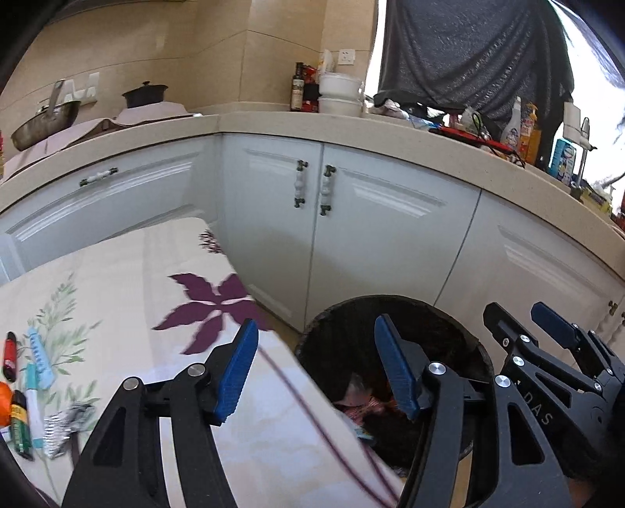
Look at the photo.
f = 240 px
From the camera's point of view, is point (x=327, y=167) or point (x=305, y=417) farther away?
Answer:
point (x=327, y=167)
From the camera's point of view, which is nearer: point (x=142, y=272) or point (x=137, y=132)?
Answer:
point (x=142, y=272)
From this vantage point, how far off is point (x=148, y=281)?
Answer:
9.1 in
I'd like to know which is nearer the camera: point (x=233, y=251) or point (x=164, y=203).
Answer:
point (x=164, y=203)
